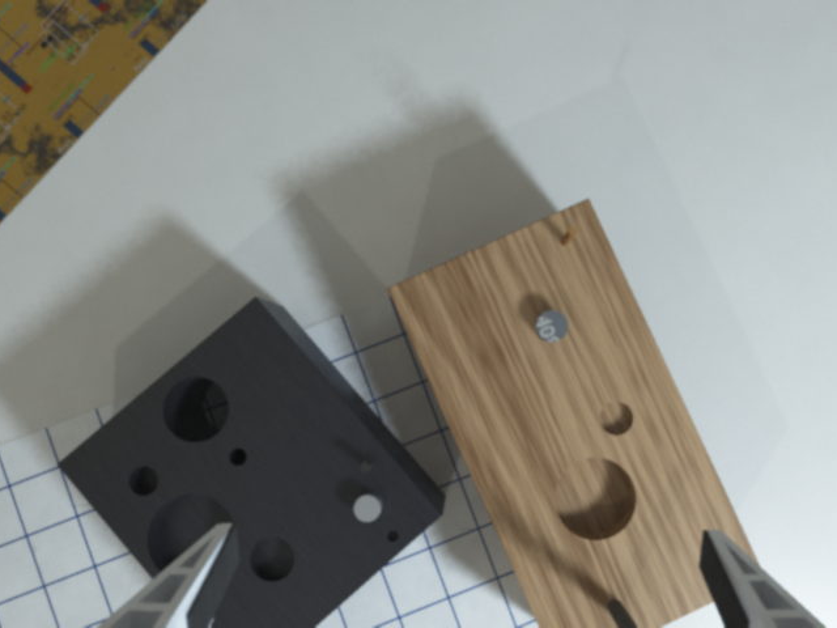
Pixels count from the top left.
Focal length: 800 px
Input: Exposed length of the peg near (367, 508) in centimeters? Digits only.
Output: 1
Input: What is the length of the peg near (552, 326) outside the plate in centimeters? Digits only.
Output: 1
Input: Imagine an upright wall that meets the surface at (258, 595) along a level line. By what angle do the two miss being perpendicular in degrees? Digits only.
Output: 0
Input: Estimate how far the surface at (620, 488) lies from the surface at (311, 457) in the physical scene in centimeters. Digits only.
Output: 15
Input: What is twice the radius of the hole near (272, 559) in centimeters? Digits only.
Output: 2
